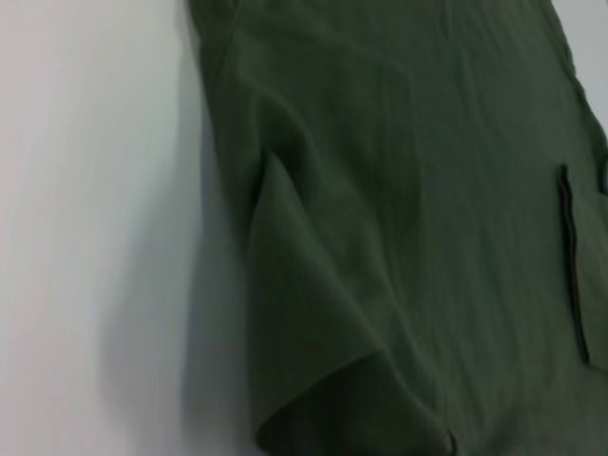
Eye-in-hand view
the surface at [590, 372] depth from viewpoint (centimeters): 38
the surface at [57, 260] depth from viewpoint (centimeters): 17
the surface at [339, 102] depth from viewpoint (centimeters): 29
the surface at [260, 316] depth from viewpoint (centimeters): 20
the surface at [290, 53] depth from viewpoint (centimeters): 28
the surface at [332, 136] depth from viewpoint (centimeters): 28
the surface at [528, 226] depth value (centimeters): 40
